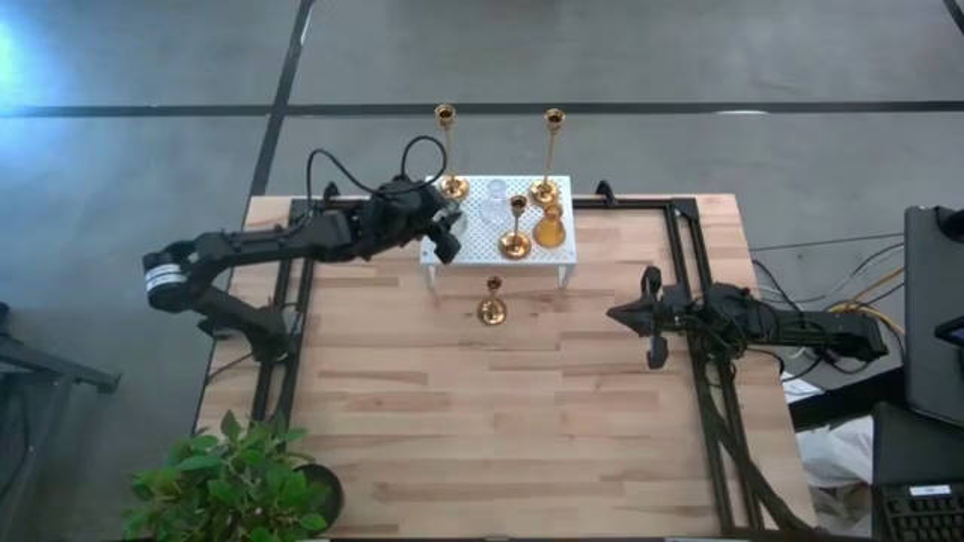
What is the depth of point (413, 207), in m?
0.830
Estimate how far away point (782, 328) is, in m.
0.848
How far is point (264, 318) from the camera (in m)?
0.905
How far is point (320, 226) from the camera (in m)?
0.753
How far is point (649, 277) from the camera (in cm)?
90.1
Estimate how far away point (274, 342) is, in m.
0.924
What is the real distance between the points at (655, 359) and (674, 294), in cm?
11.6
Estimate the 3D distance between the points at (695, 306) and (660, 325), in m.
0.072
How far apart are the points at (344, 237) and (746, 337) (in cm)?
70.2
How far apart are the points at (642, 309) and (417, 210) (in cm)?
45.0
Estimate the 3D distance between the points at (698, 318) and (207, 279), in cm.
80.4
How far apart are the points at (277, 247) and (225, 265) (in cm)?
7.5
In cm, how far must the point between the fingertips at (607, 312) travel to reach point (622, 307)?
2.9
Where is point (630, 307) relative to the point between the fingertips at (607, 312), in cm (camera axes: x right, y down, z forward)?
3.9, -0.9, -1.1
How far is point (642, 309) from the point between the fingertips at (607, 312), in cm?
6.3
